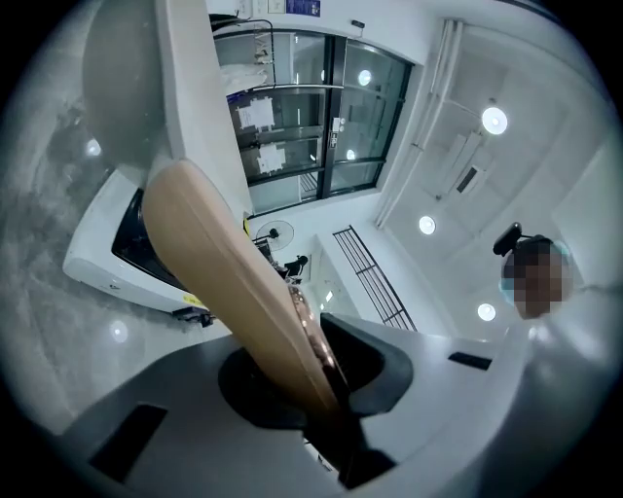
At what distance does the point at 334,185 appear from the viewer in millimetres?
3799

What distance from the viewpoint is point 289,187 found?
3.29 meters

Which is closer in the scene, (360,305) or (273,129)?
(273,129)

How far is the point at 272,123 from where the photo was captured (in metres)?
2.00

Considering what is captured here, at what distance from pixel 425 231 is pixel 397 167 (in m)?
1.94

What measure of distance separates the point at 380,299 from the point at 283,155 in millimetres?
4206

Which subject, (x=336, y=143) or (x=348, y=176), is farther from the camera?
(x=348, y=176)

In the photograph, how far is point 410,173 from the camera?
3187mm

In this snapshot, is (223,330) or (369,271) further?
(369,271)

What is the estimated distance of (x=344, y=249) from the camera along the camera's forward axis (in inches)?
178.65

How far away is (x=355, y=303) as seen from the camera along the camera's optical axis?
3622 millimetres

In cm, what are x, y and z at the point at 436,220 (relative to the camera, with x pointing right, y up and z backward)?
(332.0, 68.4, -316.4)

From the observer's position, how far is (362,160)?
3397mm

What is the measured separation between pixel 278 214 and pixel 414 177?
12.372ft

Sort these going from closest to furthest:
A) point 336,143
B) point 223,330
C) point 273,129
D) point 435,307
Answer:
point 223,330
point 273,129
point 336,143
point 435,307

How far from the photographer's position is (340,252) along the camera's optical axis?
4.42 meters

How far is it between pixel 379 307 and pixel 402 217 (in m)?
2.86

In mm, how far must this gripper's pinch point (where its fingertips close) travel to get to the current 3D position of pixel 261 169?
3123

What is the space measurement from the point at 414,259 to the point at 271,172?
188.63 inches

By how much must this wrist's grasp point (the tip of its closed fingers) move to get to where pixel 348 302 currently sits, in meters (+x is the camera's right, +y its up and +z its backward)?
(1.068, -1.554, -3.814)

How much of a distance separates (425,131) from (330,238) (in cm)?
388.6

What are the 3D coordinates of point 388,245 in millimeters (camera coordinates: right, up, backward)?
(2656, 18, -4663)

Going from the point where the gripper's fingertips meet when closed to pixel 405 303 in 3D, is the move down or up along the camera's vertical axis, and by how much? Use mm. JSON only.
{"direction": "down", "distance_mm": 1578}

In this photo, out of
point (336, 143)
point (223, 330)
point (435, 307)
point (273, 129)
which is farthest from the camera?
point (435, 307)

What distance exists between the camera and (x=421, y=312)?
3402 millimetres

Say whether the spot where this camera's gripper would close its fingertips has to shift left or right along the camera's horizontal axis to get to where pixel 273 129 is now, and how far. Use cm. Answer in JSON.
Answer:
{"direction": "left", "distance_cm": 65.6}

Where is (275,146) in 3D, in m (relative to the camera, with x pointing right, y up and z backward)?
(-0.640, 1.841, -2.370)
